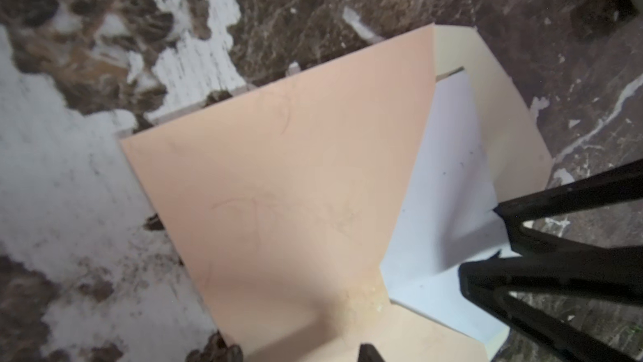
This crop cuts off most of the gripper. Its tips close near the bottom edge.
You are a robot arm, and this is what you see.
> Would a 0.04 m advance of the TCP along its approach vector fall short of the envelope near <275, 177>? Yes or no?
no
> What lateral and vertical jog brings the TCP onto the line toward the envelope near <275, 177>, in m? Digits only. Count right and up as positive.
(-0.007, 0.053)
